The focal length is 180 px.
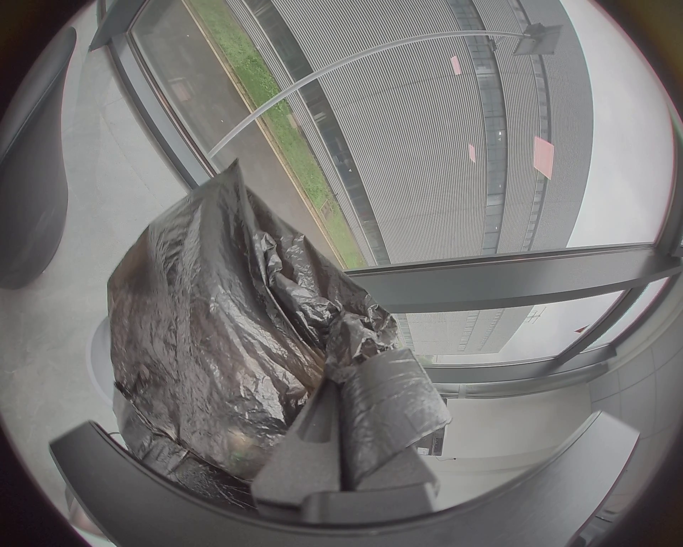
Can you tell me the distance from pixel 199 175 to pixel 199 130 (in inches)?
6.01

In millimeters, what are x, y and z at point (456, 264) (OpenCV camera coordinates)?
(406, -34, 588)

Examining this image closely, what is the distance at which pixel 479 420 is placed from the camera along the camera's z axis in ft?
4.333

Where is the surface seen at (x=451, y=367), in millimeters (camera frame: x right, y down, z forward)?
(1103, 930, 1553)

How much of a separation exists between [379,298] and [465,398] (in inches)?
78.91

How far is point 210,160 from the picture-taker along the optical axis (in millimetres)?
494

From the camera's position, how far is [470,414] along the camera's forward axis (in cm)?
140.6

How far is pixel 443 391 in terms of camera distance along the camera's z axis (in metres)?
1.655

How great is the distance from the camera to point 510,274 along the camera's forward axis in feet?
1.571

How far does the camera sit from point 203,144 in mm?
448

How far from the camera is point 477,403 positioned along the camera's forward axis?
1471 millimetres

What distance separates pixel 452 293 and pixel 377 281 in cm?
27.2

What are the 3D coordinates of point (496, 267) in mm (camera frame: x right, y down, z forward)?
(531, -24, 517)

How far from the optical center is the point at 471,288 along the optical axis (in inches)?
20.38

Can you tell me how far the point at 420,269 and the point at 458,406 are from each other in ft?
6.375

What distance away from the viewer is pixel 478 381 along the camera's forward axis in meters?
1.411
